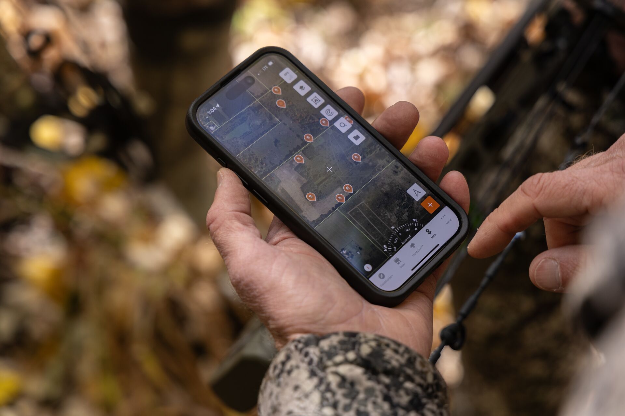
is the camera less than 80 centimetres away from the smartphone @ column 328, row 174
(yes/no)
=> Yes.
